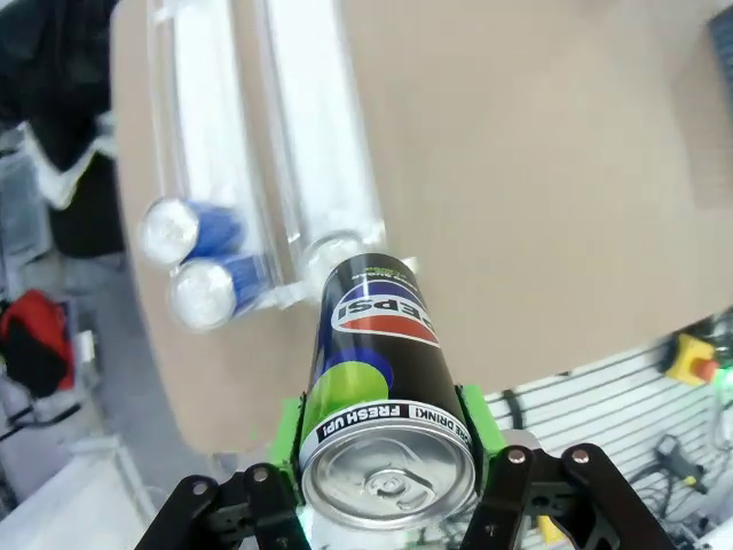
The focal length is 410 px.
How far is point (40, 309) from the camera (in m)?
1.086
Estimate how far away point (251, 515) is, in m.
0.088
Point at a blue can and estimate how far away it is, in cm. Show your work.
Pixel: (218, 289)
Edge pixels: (214, 256), (222, 323)
Size in the image = sqrt((222 - 214)^2 + (323 - 256)^2) = 67 px
Actual size ≈ 5.0 cm
Depth = focal length * actual size / size in the image = 410 * 5.0 / 67 = 30.6 cm
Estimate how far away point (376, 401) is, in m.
0.112
